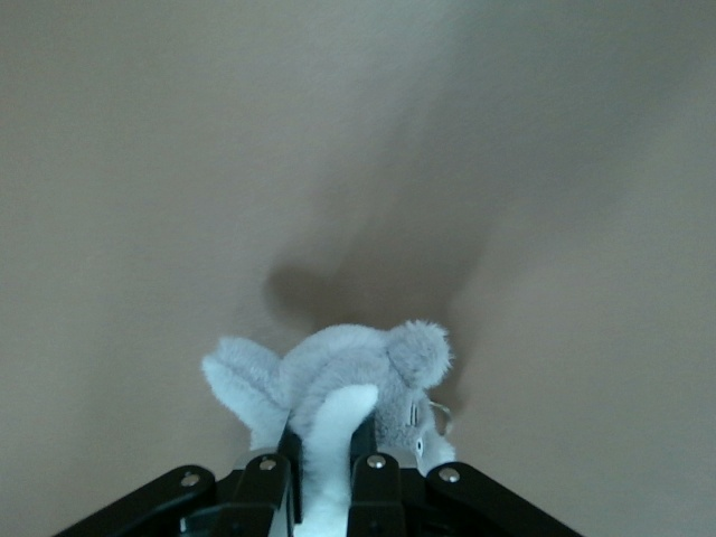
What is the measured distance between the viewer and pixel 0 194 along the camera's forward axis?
0.208 m

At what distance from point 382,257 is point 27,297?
0.183 m

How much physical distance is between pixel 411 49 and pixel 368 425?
153 millimetres

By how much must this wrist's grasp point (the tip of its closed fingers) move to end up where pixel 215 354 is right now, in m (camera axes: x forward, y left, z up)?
(0.000, 0.044, 0.028)

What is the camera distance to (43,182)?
20.6cm

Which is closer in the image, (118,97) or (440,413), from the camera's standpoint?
(118,97)

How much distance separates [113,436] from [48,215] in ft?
0.407

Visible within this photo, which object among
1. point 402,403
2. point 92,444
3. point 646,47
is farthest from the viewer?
point 92,444

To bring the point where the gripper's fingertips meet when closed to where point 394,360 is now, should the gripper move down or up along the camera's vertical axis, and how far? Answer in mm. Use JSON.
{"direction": "up", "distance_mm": 28}

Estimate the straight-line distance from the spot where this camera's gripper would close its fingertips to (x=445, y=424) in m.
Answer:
0.089

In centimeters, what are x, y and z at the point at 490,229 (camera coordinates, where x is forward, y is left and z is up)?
(20.3, -6.1, 1.9)

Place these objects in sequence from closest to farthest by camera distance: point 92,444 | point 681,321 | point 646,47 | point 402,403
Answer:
point 402,403
point 646,47
point 681,321
point 92,444

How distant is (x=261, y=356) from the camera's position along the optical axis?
0.163 metres

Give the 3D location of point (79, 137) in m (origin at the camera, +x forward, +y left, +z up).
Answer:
(0.201, 0.131, 0.062)

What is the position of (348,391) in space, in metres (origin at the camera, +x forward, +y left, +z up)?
(0.137, 0.004, -0.038)

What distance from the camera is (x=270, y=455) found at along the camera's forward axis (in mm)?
120

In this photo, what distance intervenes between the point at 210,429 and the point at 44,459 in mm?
102

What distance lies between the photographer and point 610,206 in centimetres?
19.8

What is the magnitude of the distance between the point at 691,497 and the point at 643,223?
0.159 metres

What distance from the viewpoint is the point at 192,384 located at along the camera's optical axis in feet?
0.747

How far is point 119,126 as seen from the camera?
7.83 inches

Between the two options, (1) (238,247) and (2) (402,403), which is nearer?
(2) (402,403)

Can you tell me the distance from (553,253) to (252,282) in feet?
0.479

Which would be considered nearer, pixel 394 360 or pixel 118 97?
pixel 394 360

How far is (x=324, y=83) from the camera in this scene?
190 mm

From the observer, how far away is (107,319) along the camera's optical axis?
221mm

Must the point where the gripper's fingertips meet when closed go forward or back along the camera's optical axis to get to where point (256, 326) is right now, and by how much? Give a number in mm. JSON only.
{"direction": "forward", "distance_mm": 56}
